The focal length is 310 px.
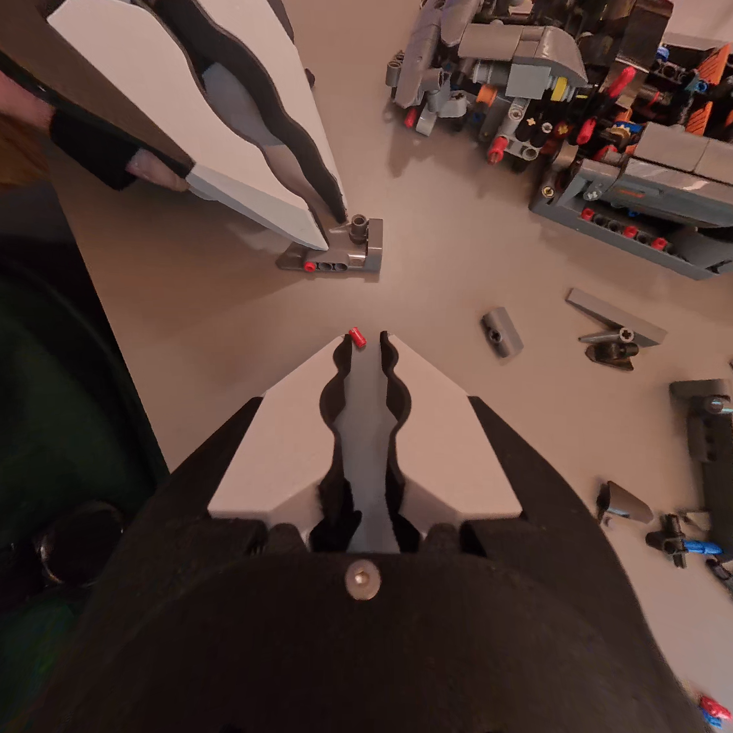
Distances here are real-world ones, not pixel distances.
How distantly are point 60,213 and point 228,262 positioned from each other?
0.148 meters

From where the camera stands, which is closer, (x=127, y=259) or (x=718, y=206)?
(x=718, y=206)

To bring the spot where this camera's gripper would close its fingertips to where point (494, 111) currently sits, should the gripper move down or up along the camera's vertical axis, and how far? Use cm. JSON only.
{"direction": "up", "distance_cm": 11.2}

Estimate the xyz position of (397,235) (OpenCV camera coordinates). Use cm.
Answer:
(1.7, -7.1, 16.6)

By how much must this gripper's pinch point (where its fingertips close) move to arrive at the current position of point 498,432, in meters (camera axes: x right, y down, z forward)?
(0.035, 0.032, -0.070)

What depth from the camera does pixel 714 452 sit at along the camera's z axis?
149 millimetres

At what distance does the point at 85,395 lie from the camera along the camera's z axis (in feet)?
0.457

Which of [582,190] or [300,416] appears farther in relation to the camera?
[582,190]

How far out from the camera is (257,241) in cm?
16.3

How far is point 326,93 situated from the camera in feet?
0.569

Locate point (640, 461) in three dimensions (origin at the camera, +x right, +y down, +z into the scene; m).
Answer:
(0.139, 0.048, 0.156)

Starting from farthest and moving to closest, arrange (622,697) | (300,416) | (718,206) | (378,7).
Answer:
(378,7) > (718,206) > (300,416) > (622,697)

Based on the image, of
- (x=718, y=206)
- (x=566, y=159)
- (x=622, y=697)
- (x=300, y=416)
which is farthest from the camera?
(x=566, y=159)

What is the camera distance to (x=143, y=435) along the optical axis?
153 millimetres

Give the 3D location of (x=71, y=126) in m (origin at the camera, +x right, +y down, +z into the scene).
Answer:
(-0.103, -0.084, 0.107)

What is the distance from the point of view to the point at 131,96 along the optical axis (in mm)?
92

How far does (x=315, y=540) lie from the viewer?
5.78 inches

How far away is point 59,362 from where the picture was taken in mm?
138

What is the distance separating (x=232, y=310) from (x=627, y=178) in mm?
190

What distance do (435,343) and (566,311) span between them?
73 millimetres

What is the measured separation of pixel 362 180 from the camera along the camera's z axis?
0.553 ft

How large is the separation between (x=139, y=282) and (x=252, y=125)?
95mm

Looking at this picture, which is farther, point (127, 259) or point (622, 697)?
point (127, 259)

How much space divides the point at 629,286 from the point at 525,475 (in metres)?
0.158

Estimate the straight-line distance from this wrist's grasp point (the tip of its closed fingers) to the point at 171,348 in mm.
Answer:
99

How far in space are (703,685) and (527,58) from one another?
0.960ft

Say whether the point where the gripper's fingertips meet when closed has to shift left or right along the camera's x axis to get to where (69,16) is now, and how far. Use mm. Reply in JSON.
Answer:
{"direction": "left", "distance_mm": 79}
